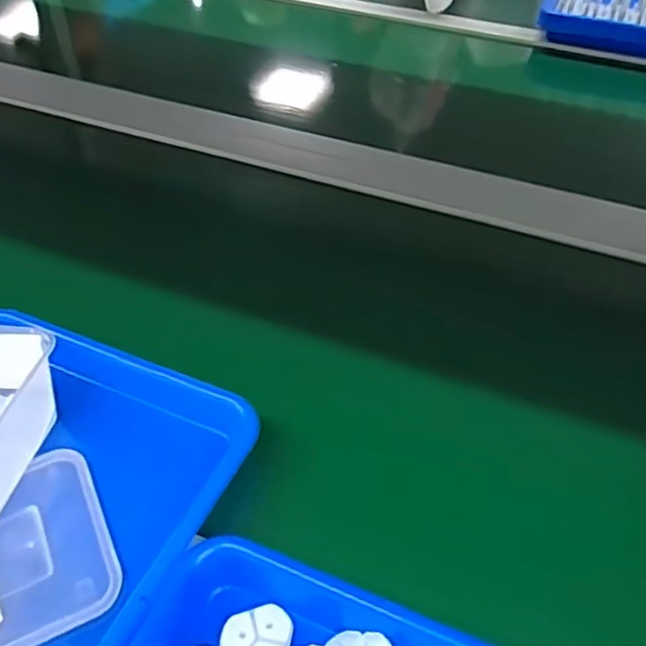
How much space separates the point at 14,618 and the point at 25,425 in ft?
0.383

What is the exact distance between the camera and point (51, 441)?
461 millimetres

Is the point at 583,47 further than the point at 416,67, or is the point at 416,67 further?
the point at 416,67

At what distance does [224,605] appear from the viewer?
371 millimetres

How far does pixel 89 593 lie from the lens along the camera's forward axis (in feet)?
1.229

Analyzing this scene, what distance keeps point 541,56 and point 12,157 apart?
1.127m

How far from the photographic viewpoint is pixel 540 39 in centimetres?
98.6

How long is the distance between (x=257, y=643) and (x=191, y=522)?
7.5cm

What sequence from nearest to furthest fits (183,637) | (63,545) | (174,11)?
(183,637)
(63,545)
(174,11)

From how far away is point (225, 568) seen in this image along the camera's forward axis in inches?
14.84

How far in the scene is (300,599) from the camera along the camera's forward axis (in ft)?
1.234

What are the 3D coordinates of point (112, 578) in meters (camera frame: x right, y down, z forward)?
(-0.121, 0.146, 0.382)

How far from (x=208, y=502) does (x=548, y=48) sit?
35.91 inches

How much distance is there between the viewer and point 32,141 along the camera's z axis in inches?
58.06

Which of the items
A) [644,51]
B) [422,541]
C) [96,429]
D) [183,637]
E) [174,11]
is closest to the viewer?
[183,637]

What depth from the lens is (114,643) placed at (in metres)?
0.334

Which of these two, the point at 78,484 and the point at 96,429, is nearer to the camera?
the point at 78,484

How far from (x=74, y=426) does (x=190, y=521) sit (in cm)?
14.1

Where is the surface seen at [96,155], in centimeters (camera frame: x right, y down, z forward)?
(-57.3, -42.7, 164.2)

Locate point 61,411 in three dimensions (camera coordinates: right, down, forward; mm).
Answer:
(-183, 62, 462)

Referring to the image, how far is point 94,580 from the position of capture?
37.9 centimetres
